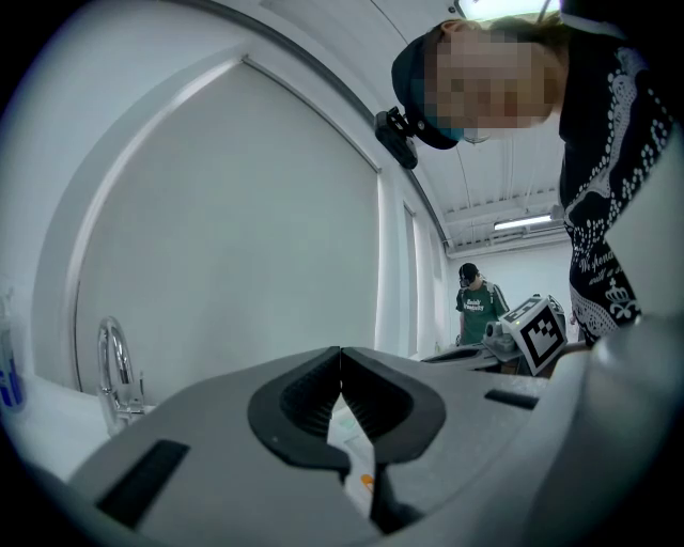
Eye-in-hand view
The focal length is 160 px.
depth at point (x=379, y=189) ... 146.0 centimetres
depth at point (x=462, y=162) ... 163.1 centimetres
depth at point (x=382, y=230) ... 133.6 centimetres
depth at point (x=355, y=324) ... 98.8 centimetres
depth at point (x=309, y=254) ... 78.7 centimetres
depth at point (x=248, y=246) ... 57.1 centimetres
